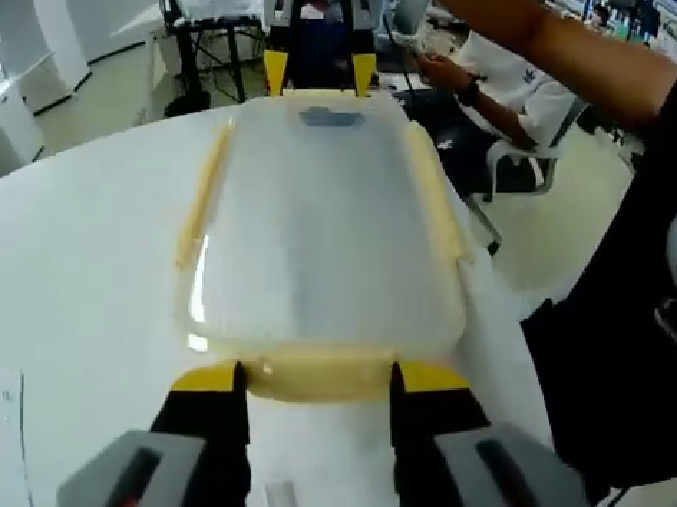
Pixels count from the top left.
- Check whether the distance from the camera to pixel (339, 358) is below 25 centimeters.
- yes
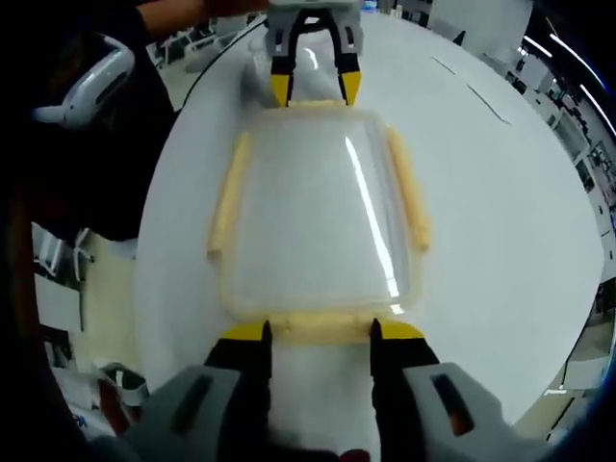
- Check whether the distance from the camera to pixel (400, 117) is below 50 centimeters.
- yes
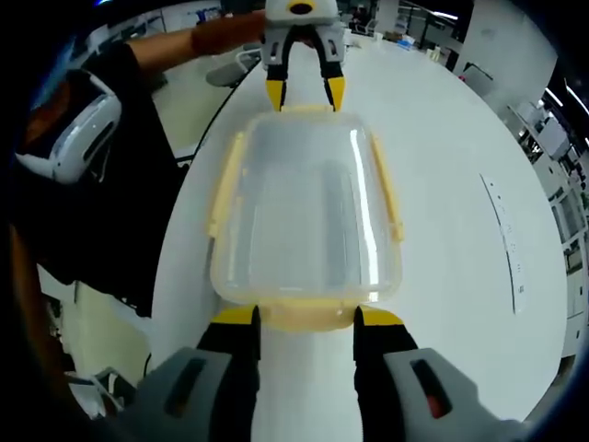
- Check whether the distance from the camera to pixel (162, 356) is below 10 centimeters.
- no
